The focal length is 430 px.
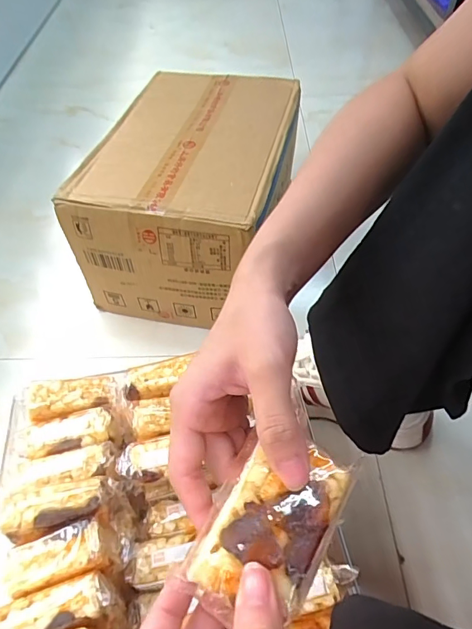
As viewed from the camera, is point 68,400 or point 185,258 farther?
point 185,258

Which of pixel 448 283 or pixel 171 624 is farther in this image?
pixel 448 283

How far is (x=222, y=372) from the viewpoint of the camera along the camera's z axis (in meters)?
0.219

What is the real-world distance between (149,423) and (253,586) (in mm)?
222

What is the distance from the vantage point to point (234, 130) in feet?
2.021

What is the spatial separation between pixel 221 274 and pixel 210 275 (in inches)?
0.70

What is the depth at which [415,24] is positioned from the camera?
1.219 meters

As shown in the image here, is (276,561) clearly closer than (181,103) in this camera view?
Yes

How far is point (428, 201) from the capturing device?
0.809ft

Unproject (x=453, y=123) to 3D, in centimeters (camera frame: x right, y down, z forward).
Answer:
(11.7, -10.3, 23.1)

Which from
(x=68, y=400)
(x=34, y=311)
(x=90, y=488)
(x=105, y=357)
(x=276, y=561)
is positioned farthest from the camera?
(x=34, y=311)

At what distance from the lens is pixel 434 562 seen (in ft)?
1.484

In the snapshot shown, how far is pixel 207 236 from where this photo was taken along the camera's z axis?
1.641 feet

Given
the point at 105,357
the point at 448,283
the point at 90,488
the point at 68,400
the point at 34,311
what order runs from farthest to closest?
the point at 34,311 > the point at 105,357 > the point at 68,400 > the point at 90,488 > the point at 448,283

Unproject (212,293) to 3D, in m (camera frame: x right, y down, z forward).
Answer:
(-0.030, -0.028, 0.564)

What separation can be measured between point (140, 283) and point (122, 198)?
0.386 ft

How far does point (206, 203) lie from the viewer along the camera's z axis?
508mm

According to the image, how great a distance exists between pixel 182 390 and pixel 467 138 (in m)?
0.199

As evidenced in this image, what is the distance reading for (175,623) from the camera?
0.196 meters

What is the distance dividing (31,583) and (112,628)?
0.069 metres

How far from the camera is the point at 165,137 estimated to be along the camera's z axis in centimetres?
61.0

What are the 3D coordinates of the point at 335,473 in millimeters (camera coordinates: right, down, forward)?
(47, 75, 205)

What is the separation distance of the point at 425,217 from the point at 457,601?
0.402 meters
